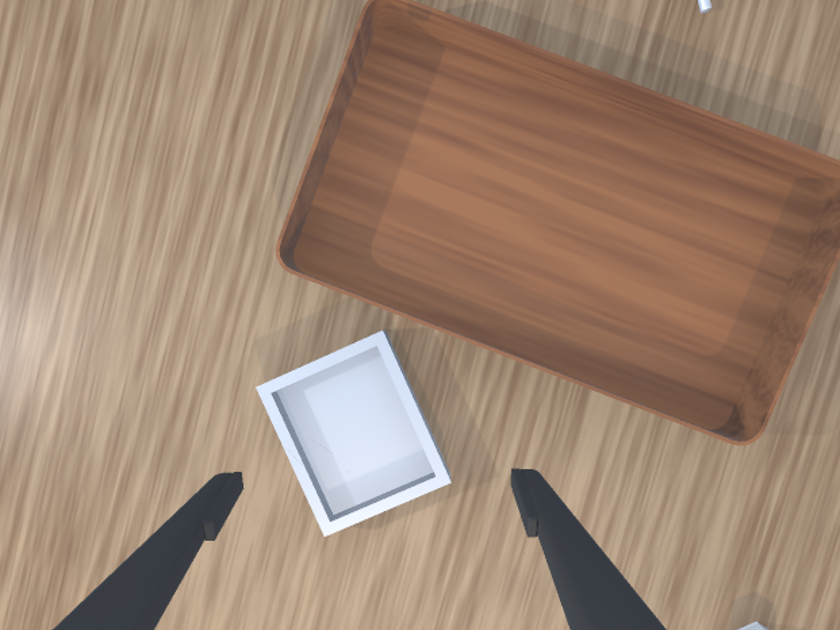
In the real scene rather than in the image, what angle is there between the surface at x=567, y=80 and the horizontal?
90°
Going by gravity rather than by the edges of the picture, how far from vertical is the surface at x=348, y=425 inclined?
90°
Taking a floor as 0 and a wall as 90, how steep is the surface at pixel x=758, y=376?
90°
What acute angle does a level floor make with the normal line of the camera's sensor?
89°
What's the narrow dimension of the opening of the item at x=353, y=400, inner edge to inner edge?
5.1 centimetres
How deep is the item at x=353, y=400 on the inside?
0.8 centimetres
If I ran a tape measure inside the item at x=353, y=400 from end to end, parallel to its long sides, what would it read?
6.3 centimetres
